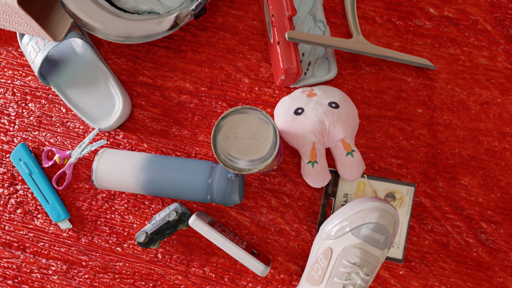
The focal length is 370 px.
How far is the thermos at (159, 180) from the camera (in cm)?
54.8
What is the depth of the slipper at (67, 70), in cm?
56.7
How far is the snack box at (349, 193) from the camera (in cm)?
52.5
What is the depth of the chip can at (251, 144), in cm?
46.6
